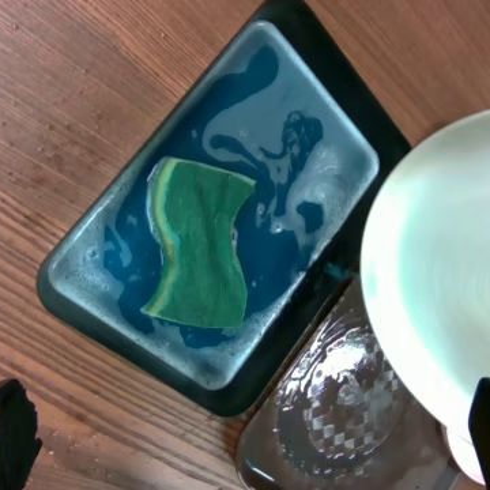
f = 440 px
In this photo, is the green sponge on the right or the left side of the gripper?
Left.
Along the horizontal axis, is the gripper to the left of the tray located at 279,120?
Yes.
